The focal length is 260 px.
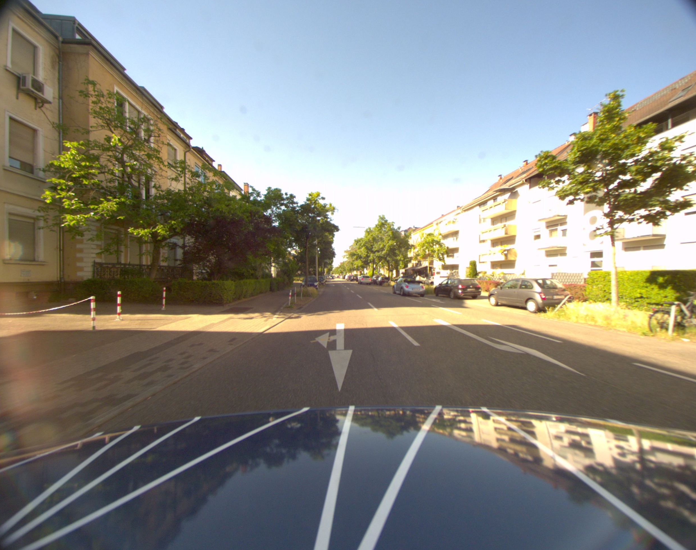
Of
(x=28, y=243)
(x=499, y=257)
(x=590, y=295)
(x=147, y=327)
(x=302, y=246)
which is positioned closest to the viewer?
(x=147, y=327)

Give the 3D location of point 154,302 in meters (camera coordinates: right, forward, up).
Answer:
(-8.86, 11.92, -1.24)

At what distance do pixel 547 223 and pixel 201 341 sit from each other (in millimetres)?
29626

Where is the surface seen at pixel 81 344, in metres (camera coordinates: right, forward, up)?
(-6.33, 6.22, -1.66)

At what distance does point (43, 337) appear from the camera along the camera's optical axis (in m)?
6.82

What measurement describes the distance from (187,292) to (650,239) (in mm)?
26841

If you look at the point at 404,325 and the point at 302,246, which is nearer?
the point at 404,325

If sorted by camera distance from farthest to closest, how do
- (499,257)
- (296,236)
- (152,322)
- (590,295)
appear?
1. (499,257)
2. (296,236)
3. (590,295)
4. (152,322)

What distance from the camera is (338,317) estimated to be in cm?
1048

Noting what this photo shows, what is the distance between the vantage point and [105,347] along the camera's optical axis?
6.09 m

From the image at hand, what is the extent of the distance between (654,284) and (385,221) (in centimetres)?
2975

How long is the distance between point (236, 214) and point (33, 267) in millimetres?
8419

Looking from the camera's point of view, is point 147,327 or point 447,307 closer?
point 147,327

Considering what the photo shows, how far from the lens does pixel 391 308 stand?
41.9 feet

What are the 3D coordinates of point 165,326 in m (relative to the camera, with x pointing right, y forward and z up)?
(-5.80, 8.26, -1.65)

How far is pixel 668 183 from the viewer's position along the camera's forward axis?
7079 mm

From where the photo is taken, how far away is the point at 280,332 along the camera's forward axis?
26.6ft

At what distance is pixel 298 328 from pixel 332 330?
1.22 m

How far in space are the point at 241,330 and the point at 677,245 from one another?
2438 centimetres

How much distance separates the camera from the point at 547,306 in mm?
10282

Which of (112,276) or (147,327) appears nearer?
(147,327)

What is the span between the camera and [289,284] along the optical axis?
3011 centimetres

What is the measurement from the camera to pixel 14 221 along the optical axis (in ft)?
34.7
